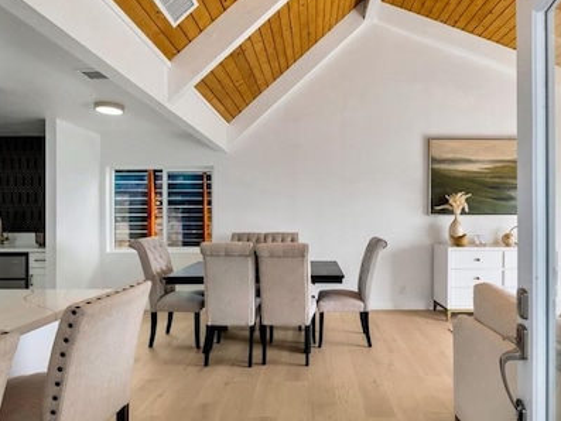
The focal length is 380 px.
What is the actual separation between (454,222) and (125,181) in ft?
14.3

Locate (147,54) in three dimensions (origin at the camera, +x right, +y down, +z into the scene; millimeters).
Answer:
(-852, -1018, 2656)

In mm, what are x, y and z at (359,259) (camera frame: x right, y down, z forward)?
(1043, 635, 4858)

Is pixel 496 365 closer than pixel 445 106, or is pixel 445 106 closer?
pixel 496 365

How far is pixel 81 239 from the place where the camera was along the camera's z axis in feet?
16.3

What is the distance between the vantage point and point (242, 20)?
8.98 feet

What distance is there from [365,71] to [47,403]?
4751 mm

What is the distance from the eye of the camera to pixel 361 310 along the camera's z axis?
344 centimetres

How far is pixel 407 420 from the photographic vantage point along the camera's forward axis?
85.8 inches

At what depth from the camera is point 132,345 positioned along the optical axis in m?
1.55

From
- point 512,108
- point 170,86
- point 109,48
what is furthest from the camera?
point 512,108

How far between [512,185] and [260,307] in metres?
3.58

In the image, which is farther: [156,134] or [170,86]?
[156,134]

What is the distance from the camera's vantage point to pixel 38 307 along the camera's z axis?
1.63 meters

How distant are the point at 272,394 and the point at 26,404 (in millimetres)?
1632

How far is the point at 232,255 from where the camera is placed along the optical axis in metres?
3.07

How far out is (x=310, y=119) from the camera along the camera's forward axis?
4.97 metres

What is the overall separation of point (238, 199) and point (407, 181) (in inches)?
86.5

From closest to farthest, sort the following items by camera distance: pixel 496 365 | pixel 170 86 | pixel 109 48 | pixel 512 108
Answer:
pixel 496 365, pixel 109 48, pixel 170 86, pixel 512 108

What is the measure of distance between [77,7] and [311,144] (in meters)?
3.32

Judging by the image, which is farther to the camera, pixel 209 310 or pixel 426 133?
pixel 426 133

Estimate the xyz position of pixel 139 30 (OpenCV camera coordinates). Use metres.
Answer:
(-0.84, -1.09, 2.47)

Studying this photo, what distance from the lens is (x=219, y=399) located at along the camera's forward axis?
8.38 ft
